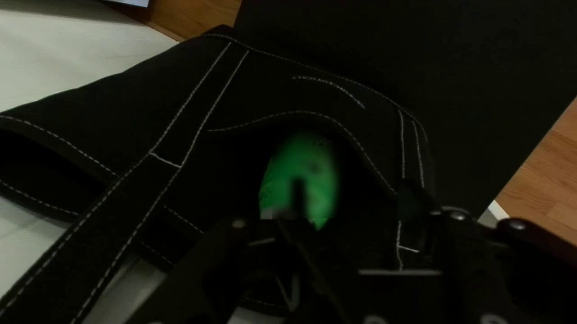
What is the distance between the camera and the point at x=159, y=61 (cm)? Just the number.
33.2
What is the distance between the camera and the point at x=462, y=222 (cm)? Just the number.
12.0
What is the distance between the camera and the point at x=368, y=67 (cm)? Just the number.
56.1
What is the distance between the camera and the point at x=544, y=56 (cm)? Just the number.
50.5
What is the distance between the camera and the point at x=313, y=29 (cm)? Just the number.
55.7
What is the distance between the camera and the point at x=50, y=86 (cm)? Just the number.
45.8
